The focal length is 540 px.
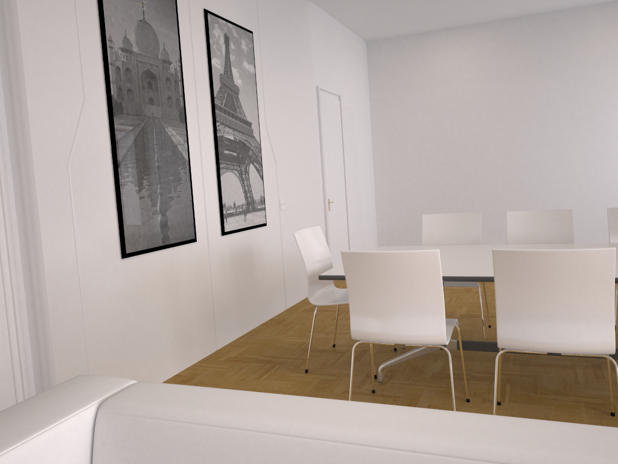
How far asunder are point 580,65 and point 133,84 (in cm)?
684

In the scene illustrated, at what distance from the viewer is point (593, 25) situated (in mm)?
7661

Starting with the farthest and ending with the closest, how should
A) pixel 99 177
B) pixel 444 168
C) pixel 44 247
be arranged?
1. pixel 444 168
2. pixel 99 177
3. pixel 44 247

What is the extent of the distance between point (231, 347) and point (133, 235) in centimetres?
137

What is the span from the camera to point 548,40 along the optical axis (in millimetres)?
7903

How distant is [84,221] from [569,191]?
23.6 ft

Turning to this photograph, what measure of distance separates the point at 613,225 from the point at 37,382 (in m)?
3.91

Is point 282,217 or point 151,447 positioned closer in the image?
point 151,447

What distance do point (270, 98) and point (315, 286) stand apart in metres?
2.24

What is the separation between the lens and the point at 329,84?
7236 mm

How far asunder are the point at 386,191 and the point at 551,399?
6304 millimetres

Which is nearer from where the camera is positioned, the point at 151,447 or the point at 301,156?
the point at 151,447

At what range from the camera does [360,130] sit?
8482 millimetres

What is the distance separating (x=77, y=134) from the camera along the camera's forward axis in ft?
9.73

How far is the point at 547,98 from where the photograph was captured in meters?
7.98

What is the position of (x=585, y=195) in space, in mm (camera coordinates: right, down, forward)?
(4087, -374, 7904)

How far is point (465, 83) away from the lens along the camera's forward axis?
27.5 feet

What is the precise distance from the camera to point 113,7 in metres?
3.23

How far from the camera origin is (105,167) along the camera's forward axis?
10.4 feet

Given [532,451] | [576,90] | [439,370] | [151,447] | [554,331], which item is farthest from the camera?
[576,90]

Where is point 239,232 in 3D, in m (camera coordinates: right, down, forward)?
(-0.59, 0.10, 4.56)

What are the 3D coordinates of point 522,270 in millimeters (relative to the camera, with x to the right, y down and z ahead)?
(918, 216, 2302)

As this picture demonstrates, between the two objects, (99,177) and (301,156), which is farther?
(301,156)
